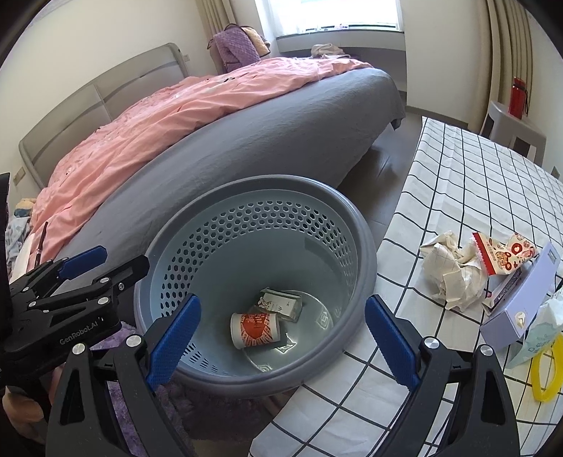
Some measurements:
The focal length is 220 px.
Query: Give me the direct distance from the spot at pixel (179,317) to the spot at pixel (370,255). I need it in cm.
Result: 15.5 cm
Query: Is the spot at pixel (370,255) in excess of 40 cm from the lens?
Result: No
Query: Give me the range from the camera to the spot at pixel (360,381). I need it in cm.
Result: 12.7 cm
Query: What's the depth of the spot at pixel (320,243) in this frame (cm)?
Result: 31.5 cm
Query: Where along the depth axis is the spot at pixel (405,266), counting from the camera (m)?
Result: 0.186 m
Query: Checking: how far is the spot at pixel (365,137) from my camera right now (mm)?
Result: 721 mm
